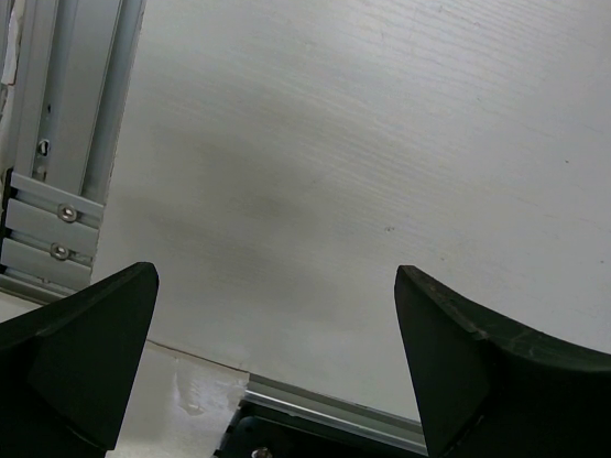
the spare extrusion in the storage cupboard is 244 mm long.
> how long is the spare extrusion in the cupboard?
the spare extrusion is 244 mm long.
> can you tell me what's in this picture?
it's a view down onto a mostly bare pale work surface, with metal rails along the left and bottom edges and two dark gripper fingers reaching in from the lower corners.
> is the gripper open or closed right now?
it's open
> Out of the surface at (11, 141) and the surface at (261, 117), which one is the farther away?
The surface at (11, 141).
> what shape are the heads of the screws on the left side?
the screw heads are round.
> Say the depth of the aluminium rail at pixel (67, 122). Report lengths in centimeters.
23.5 cm.
